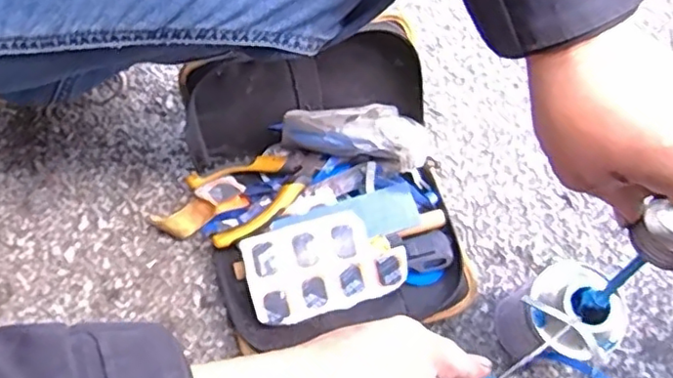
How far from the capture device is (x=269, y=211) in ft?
1.641

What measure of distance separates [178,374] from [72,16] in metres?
0.195

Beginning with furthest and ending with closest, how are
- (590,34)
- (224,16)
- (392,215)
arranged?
(392,215) → (224,16) → (590,34)

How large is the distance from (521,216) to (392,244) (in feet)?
0.433

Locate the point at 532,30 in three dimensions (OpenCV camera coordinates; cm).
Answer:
(8.7, -7.1, 27.3)

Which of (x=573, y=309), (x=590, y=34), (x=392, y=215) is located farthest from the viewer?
(x=392, y=215)

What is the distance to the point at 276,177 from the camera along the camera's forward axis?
53.3 centimetres

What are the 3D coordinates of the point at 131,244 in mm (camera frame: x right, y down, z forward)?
(-178, 48, 527)

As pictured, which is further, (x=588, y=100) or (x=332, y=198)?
(x=332, y=198)

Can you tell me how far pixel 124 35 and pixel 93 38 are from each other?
0.018m

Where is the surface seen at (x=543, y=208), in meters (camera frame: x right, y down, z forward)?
(0.184, 0.017, 0.555)

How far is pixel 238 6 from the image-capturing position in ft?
0.989

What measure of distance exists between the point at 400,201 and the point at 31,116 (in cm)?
35.5

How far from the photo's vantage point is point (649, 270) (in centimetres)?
53.8

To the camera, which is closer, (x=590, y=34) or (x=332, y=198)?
(x=590, y=34)

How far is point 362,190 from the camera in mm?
524

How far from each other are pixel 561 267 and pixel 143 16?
0.332 meters

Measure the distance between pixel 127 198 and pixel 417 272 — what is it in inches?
10.30

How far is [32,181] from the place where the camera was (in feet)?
1.780

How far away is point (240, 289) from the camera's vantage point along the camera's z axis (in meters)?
0.505

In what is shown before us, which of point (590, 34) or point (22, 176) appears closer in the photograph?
point (590, 34)

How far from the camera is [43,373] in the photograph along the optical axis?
22.7 cm

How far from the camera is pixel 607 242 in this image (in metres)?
0.546
